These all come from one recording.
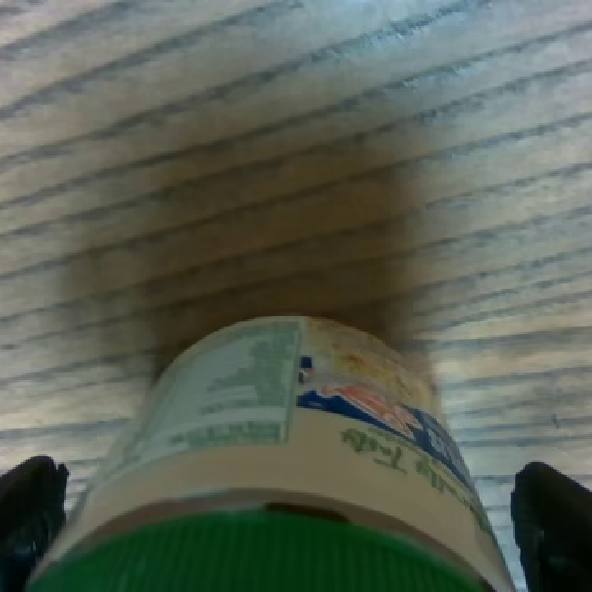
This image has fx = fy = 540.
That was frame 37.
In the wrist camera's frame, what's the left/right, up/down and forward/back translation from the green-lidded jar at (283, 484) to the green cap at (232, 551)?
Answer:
Left 0.5 cm; down 0.4 cm; back 0.7 cm
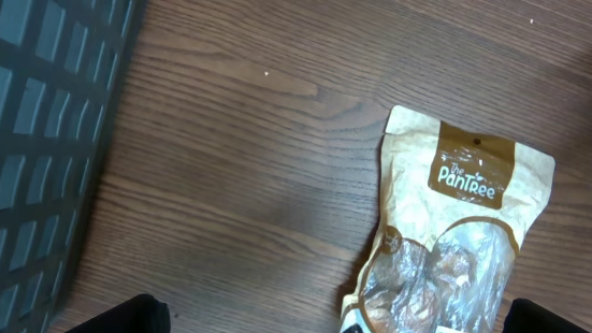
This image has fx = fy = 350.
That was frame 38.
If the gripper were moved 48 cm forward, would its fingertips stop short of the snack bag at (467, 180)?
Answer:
No
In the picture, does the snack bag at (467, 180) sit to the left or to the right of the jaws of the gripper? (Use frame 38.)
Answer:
Right
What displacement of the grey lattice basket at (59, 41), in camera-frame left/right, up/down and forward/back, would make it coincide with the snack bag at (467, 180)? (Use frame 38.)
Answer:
Right 25.0 cm; down 6.6 cm; forward 11.5 cm
